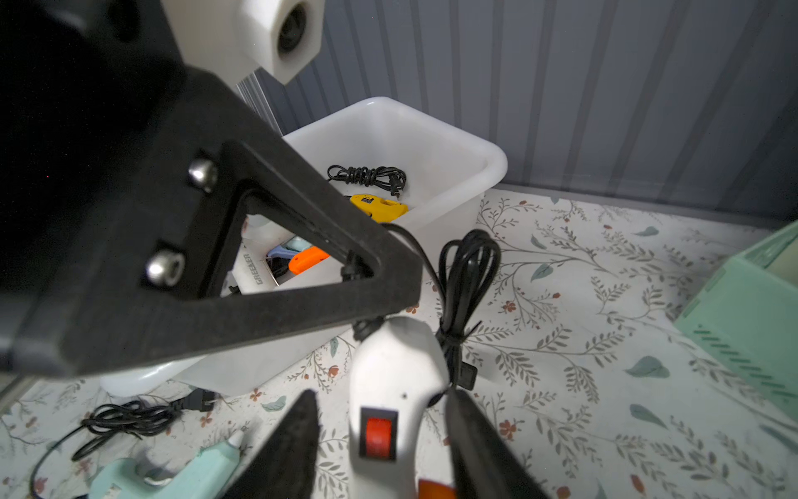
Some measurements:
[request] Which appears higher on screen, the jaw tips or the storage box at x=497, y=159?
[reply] the storage box at x=497, y=159
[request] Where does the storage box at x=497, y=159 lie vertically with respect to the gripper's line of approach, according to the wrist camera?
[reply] 3.2 centimetres up
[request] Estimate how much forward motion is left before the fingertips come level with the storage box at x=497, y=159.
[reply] roughly 23.6 centimetres
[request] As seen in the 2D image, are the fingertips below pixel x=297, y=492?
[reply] no
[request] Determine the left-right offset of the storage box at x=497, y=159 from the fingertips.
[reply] 11.3 centimetres right
